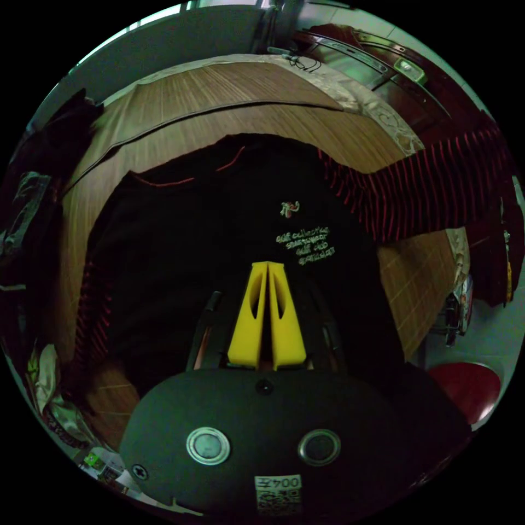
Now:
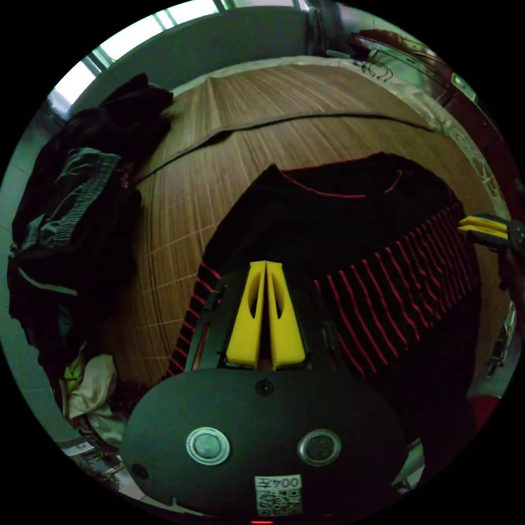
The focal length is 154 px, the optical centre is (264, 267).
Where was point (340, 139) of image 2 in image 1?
[198, 133]
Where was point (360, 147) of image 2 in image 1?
[215, 136]
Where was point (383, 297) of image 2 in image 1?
[197, 261]
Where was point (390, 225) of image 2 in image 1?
[213, 198]
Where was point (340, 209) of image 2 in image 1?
[168, 195]
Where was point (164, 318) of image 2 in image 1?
[75, 297]
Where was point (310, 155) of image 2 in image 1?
[165, 154]
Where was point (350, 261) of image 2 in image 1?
[167, 234]
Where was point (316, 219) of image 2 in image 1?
[148, 206]
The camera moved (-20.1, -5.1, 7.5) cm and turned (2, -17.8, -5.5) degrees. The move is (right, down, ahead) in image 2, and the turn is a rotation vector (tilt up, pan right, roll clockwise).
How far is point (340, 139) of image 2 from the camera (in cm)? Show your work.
Match in image 1: (198, 133)
Lens distortion: too large to triangulate
Estimated depth ≈ 23.7 cm
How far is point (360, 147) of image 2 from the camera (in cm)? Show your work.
Match in image 1: (215, 136)
Lens distortion: too large to triangulate
Estimated depth ≈ 22.9 cm
